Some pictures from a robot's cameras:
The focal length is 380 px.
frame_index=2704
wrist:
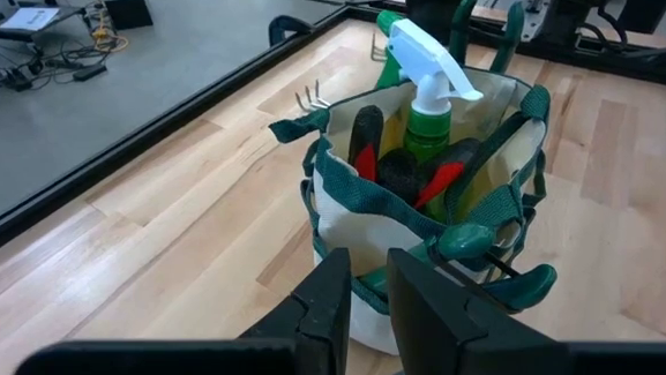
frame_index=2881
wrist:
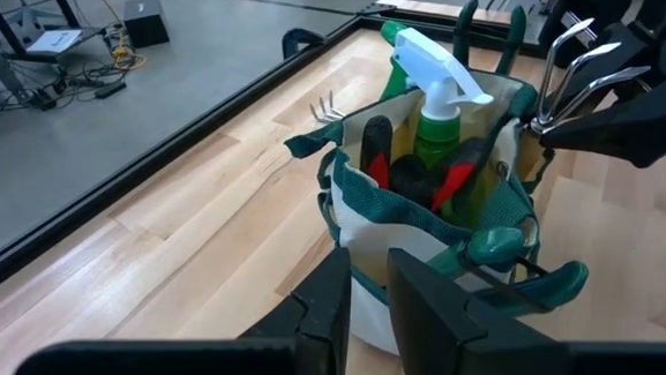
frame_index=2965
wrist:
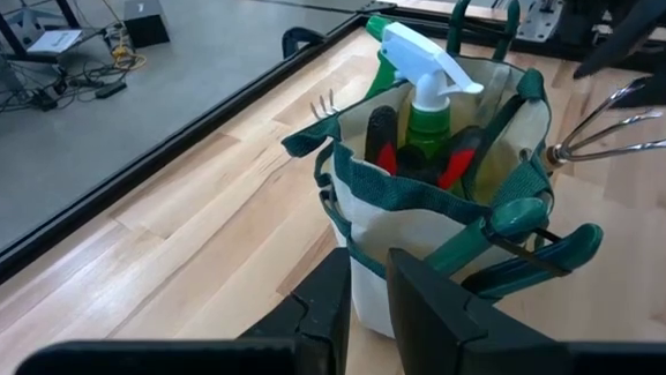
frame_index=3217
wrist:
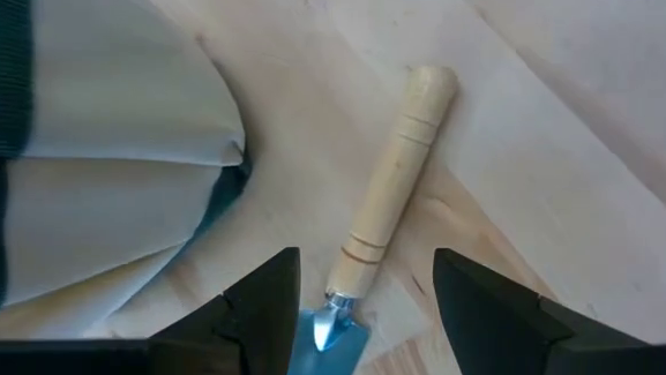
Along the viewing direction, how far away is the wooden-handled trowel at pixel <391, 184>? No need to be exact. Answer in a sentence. Along the camera's viewing axis, the wooden-handled trowel at pixel <391, 184> is 14 cm out.
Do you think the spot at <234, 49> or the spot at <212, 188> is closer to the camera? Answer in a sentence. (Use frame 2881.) Comparing the spot at <234, 49> and the spot at <212, 188>, the smaller distance from the camera belongs to the spot at <212, 188>.
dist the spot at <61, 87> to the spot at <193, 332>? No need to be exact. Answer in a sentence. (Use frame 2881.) Going straight from the spot at <61, 87> to the spot at <193, 332> covers 295 cm.
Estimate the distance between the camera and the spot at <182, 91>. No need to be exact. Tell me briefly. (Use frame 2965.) The spot at <182, 91> is at a depth of 239 cm.
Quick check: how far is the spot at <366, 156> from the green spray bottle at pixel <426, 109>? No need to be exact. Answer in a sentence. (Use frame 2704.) The straight-line distance between the spot at <366, 156> and the green spray bottle at pixel <426, 109> is 5 cm.
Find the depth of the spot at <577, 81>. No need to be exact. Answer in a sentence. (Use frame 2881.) The spot at <577, 81> lies at roughly 24 cm from the camera.
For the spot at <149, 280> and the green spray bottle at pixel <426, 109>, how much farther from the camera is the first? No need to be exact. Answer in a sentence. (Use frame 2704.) The camera's distance to the spot at <149, 280> is greater than its distance to the green spray bottle at pixel <426, 109> by 9 cm.
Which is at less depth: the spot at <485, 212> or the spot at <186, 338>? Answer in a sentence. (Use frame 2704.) For the spot at <485, 212> versus the spot at <186, 338>, closer to the camera is the spot at <485, 212>.
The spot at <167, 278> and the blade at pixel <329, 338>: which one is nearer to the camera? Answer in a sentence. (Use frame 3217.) In the depth comparison of the spot at <167, 278> and the blade at pixel <329, 338>, the closer one is the blade at pixel <329, 338>.
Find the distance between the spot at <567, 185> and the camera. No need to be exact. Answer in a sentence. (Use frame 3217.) As far as I can tell, the spot at <567, 185> is 13 cm from the camera.
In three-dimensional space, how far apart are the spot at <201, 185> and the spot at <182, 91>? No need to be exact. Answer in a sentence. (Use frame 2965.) From the spot at <201, 185> to the spot at <182, 91> it is 221 cm.
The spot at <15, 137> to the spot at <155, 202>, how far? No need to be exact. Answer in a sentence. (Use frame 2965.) The direct distance between the spot at <15, 137> and the spot at <155, 202> works out to 244 cm.
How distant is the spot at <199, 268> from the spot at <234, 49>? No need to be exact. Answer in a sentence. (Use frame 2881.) The 3D distance between the spot at <234, 49> and the spot at <199, 268> comes to 278 cm.
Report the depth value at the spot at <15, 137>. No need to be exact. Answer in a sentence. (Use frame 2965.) The distance from the camera to the spot at <15, 137> is 217 cm.
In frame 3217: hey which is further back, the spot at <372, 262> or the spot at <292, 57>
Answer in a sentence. Between the spot at <372, 262> and the spot at <292, 57>, the more distant from the lens is the spot at <292, 57>.
